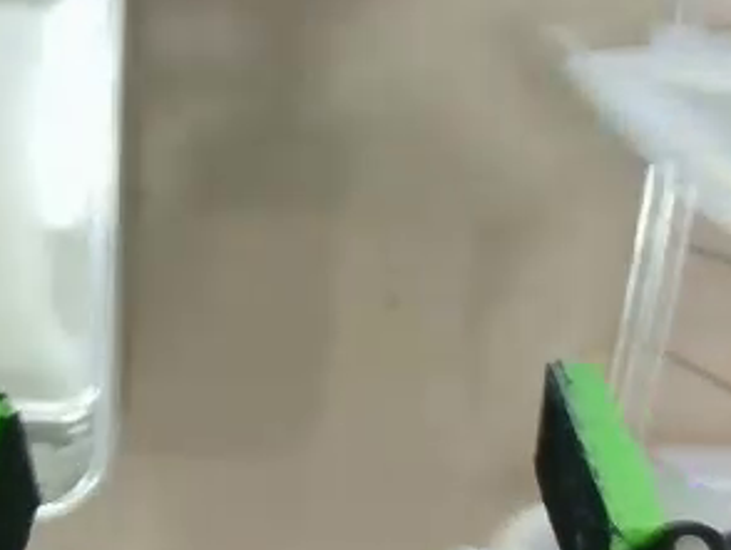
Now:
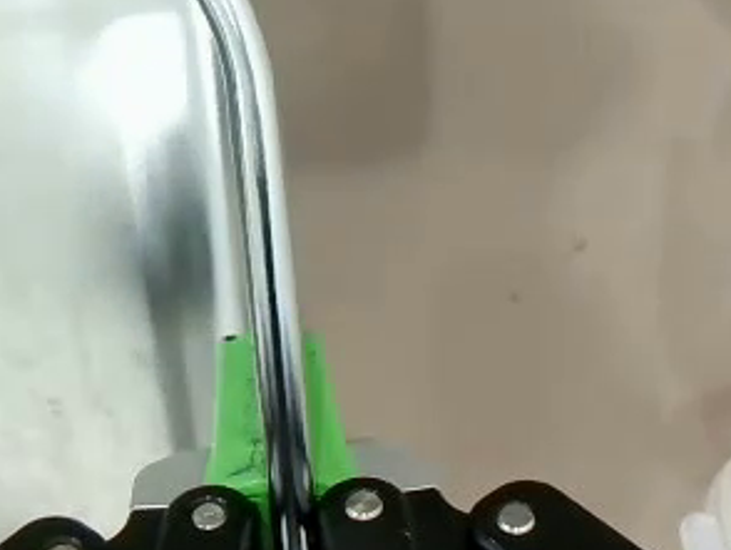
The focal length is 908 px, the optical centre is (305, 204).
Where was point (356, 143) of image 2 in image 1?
[200, 180]
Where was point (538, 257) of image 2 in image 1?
[352, 309]
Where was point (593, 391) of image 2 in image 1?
[393, 446]
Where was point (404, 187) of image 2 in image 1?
[237, 227]
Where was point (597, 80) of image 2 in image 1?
[423, 154]
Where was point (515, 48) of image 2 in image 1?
[353, 115]
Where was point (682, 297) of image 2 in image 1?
[485, 366]
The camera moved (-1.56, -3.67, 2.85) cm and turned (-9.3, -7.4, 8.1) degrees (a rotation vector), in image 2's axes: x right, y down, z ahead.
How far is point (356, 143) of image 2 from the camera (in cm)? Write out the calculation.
Same point in image 1: (200, 180)
Lens distortion: small
Corrected for the turn = (200, 180) rotated by (9.3, 7.4, -8.1) degrees = (304, 39)
Disparity in y = 39 - 143 = -104 px
Pixels from centre = 39 - 204 = -165 px
Depth = (focal length * move down - pixels from centre * move ahead) / disparity = (908 * (-3.67) - (-165) * 2.85) / (-104) = (-3332.36 - (-470.25)) / (-104) = -2862.11 / (-104) = 27.5 cm
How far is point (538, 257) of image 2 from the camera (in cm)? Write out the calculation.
Same point in image 1: (352, 309)
Lens distortion: small
Corrected for the turn = (352, 309) rotated by (9.3, 7.4, -8.1) degrees = (474, 146)
Disparity in y = 146 - 257 = -111 px
Pixels from centre = 146 - 204 = -58 px
Depth = (focal length * move down - pixels from centre * move ahead) / disparity = (908 * (-3.67) - (-58) * 2.85) / (-111) = (-3332.36 - (-165.3)) / (-111) = -3167.06 / (-111) = 28.5 cm
